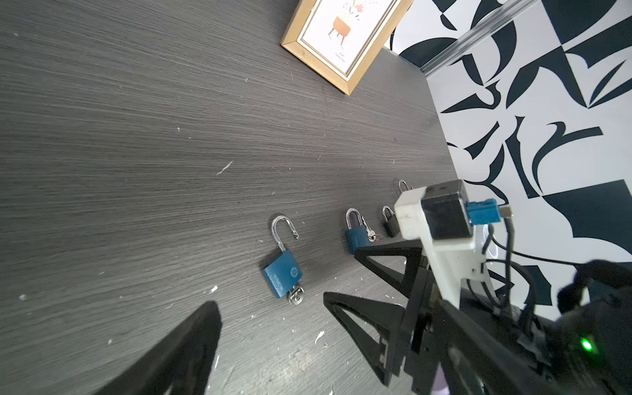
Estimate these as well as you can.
### Estimate depth: the black padlock seen at (389, 222). Give it in centimeters.
about 38.7 cm

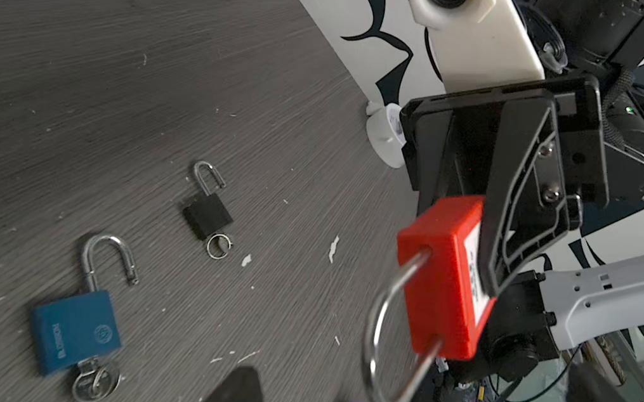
### Estimate depth: the red padlock seen at (443, 276). Give it in centimeters.
about 12.7 cm

